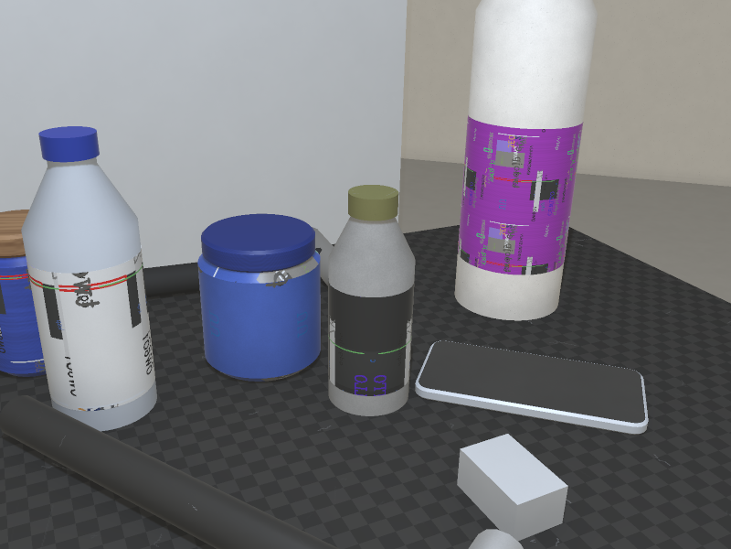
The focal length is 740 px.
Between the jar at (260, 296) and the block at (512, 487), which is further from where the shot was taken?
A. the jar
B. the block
A
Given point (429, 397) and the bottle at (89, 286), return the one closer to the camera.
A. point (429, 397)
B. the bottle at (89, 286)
B
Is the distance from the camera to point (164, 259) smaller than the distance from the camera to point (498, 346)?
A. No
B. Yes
A
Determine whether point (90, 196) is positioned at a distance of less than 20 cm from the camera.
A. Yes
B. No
B
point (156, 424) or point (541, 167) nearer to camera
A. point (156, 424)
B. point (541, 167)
A
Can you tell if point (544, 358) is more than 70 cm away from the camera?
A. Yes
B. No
B
